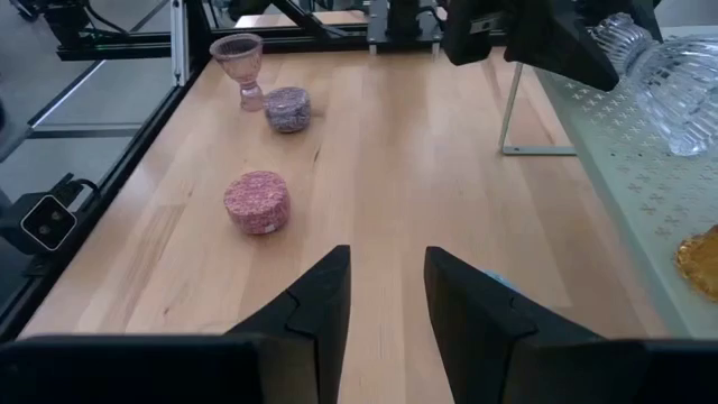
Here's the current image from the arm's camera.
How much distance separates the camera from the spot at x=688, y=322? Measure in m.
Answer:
0.152 m.
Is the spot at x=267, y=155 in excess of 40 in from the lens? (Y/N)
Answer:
N.
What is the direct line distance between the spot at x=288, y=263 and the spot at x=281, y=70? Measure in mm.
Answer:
391 mm.
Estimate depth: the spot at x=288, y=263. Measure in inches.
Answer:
13.6 in.
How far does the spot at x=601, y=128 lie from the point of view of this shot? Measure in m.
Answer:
0.243 m.
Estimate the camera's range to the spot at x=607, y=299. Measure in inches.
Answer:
11.9 in.
